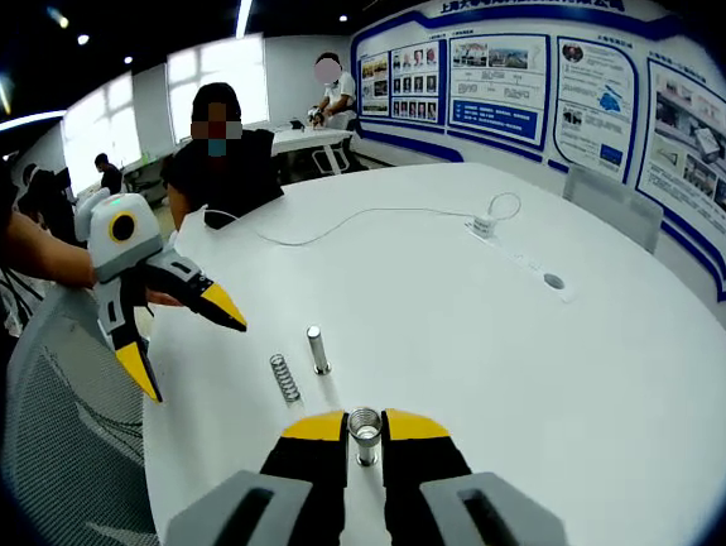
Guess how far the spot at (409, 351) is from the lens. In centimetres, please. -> about 26.7 cm
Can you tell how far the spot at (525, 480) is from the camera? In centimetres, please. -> about 13.9 cm
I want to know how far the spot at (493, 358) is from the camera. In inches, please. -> about 9.9 in
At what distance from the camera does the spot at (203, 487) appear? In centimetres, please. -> about 14.0 cm
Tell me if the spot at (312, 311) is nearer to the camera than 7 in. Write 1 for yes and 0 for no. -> 0
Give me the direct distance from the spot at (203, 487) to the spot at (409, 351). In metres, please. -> about 0.246 m
